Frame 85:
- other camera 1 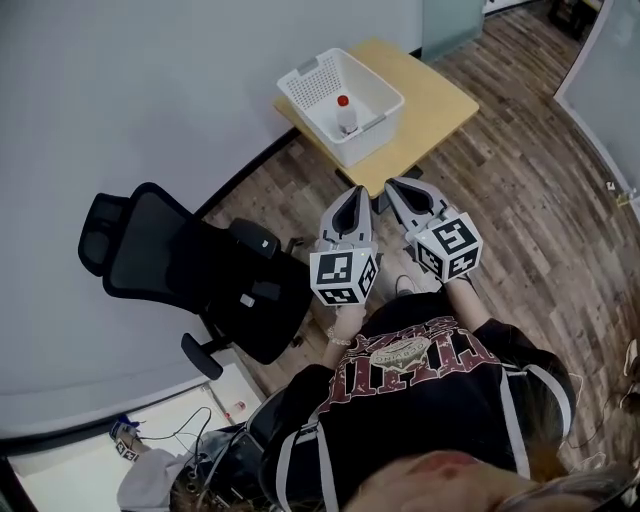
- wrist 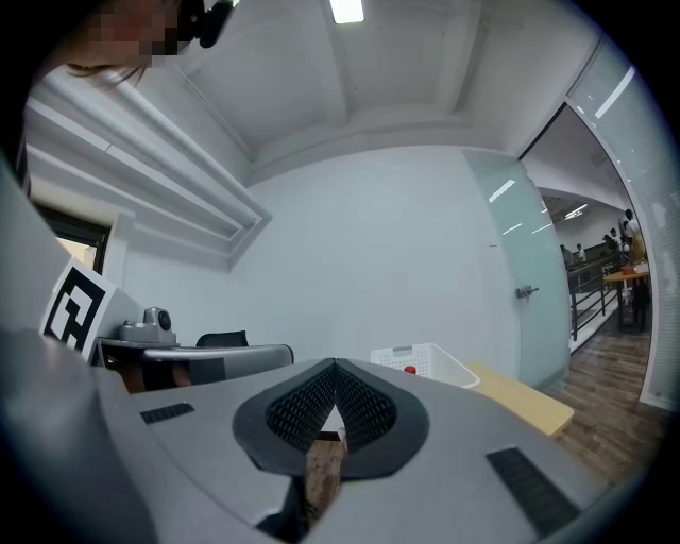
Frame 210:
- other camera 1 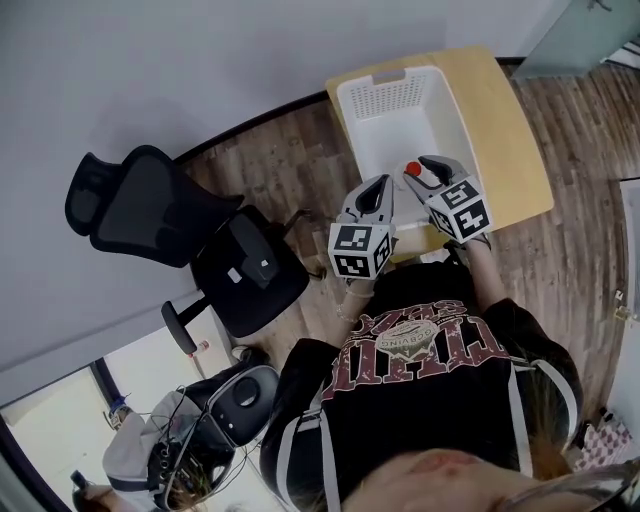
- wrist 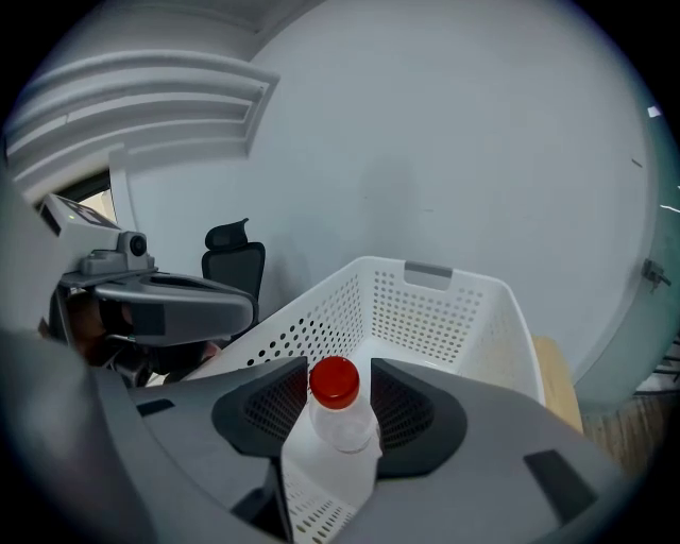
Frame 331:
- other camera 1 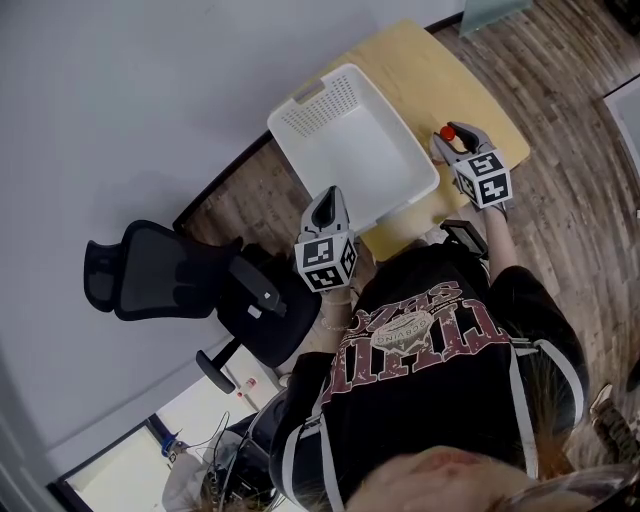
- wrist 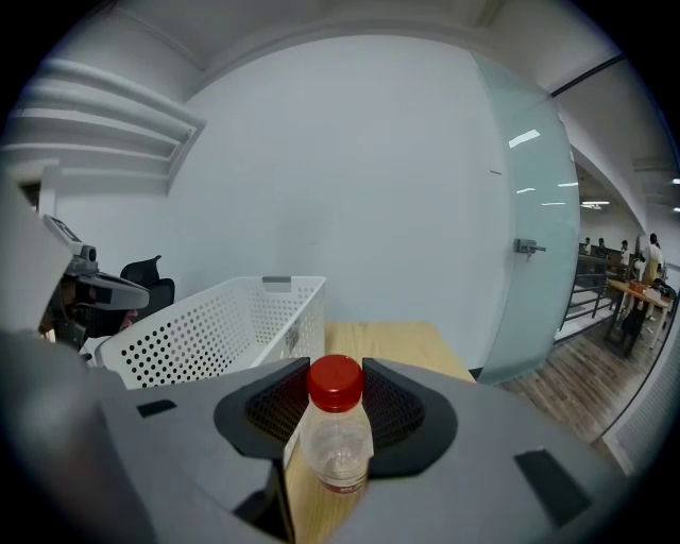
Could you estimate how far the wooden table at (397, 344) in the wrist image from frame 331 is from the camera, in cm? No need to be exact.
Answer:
44 centimeters
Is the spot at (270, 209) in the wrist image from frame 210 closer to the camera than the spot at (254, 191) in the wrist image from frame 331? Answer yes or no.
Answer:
no
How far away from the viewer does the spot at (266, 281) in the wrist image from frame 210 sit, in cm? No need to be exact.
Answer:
164 centimeters
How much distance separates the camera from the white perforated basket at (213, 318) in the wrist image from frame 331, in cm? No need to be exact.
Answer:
30 centimeters
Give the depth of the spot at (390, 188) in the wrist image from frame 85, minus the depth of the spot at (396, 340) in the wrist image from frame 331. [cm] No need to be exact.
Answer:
71 centimeters
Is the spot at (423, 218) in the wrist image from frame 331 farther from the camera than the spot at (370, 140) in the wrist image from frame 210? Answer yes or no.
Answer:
yes
